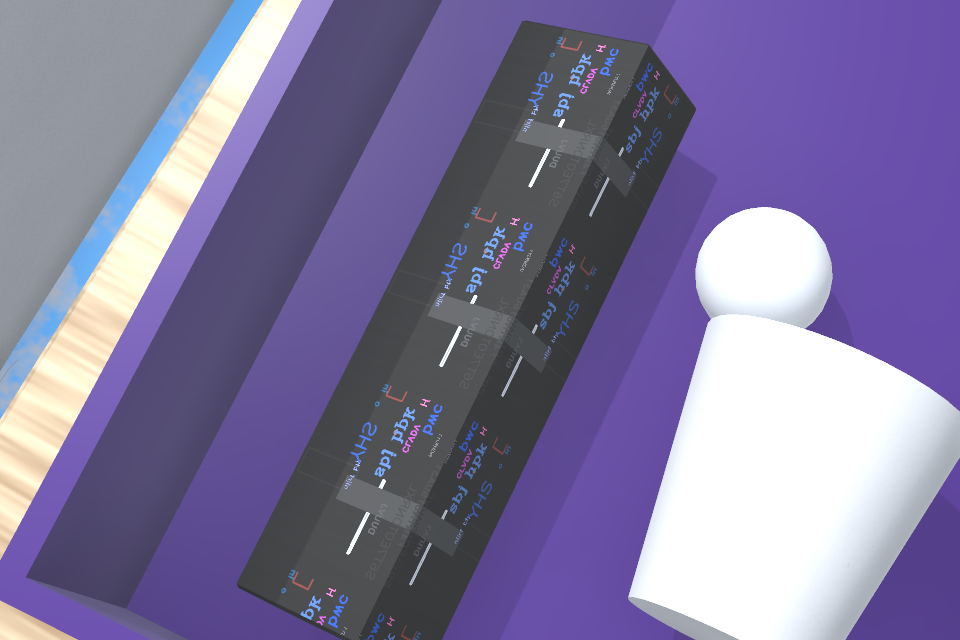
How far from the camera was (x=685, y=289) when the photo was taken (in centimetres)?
54.5

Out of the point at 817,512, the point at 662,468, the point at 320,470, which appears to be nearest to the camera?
the point at 817,512

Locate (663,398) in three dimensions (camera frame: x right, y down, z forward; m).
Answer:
(0.055, 0.024, 0.538)

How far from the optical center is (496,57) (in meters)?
0.562

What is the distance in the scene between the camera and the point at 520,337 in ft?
1.614

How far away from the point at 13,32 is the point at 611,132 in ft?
2.046

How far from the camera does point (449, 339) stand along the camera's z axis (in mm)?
495

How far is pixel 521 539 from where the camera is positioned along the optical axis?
0.529 m

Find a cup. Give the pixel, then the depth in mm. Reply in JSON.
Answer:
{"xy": [789, 485], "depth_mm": 459}

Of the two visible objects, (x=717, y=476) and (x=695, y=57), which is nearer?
(x=717, y=476)

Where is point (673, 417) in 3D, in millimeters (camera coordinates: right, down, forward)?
(58, 29, 537)

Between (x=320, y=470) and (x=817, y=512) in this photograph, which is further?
(x=320, y=470)

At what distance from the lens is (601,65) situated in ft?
1.673

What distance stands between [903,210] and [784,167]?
0.039m

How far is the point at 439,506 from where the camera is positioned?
1.583 feet

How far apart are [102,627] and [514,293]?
149 millimetres

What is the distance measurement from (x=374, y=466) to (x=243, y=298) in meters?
0.059

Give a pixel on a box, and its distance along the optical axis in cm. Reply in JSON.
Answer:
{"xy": [472, 339], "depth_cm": 49.2}

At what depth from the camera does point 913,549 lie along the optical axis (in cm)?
52.8
